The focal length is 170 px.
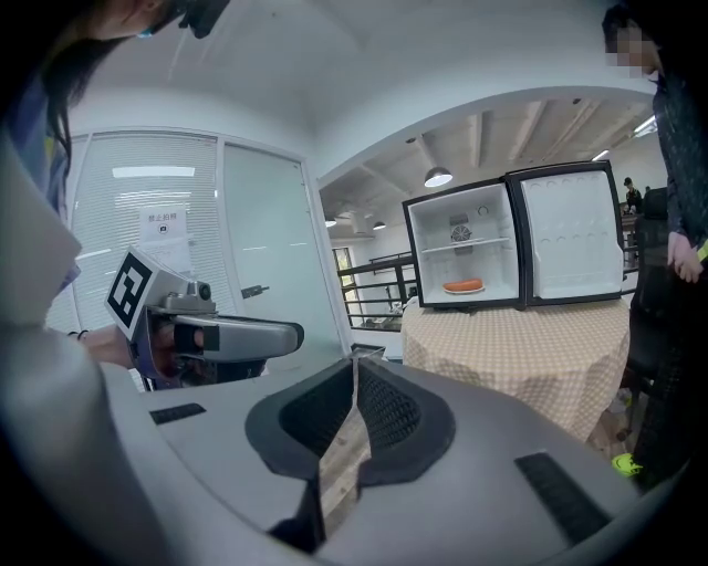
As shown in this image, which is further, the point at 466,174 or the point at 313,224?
the point at 466,174

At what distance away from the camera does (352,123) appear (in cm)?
147.4

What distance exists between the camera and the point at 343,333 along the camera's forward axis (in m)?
1.869

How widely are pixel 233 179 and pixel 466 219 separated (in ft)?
5.560

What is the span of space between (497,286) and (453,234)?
315mm

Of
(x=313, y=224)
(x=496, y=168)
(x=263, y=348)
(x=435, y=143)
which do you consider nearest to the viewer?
(x=263, y=348)

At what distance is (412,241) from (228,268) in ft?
4.054

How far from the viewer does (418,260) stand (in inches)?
26.06

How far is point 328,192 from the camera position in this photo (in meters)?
4.048

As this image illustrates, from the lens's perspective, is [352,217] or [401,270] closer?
[401,270]

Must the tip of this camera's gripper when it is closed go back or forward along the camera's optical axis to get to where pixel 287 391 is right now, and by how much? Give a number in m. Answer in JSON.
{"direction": "back", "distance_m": 0.043}

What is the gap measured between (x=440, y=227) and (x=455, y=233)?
0.079m

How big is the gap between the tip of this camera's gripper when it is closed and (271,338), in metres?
0.058

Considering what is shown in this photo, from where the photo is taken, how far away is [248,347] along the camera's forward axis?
4.09 inches

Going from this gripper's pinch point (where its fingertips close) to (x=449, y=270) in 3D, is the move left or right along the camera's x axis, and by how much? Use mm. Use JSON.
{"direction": "right", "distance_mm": 483}

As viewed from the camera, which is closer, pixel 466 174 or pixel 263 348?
pixel 263 348

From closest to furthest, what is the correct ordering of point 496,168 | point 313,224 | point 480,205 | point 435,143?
point 480,205 < point 313,224 < point 435,143 < point 496,168

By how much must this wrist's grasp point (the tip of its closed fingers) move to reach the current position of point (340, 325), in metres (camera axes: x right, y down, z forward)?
(-0.169, 0.486, 1.761)

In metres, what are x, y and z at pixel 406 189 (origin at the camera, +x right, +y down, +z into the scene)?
(1.434, -2.505, 4.267)

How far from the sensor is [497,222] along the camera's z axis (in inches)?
23.51

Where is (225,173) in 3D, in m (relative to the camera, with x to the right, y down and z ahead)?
(-1.078, -0.875, 1.035)

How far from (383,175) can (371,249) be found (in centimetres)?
230.9

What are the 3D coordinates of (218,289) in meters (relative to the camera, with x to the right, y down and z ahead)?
(-0.970, 0.075, 0.990)

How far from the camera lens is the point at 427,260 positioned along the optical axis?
0.759 m

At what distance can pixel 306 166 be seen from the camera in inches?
67.93

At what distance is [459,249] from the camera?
733mm

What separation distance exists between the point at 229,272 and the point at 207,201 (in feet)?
1.869
